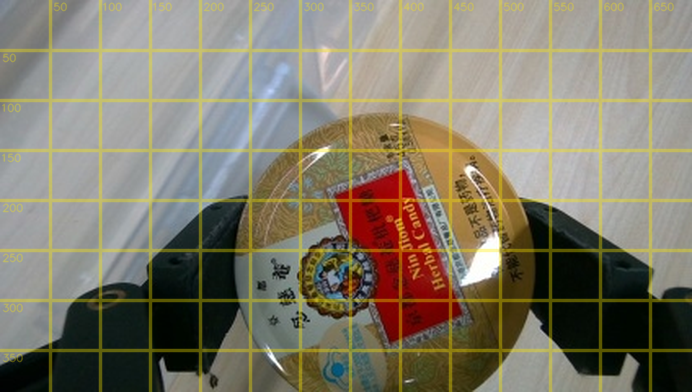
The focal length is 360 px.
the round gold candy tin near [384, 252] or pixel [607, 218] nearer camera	round gold candy tin near [384, 252]
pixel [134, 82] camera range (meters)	0.21
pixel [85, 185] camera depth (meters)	0.20
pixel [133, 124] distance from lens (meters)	0.21
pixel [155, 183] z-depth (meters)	0.20
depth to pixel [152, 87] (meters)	0.21
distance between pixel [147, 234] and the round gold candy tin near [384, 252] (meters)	0.17
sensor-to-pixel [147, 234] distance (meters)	0.19
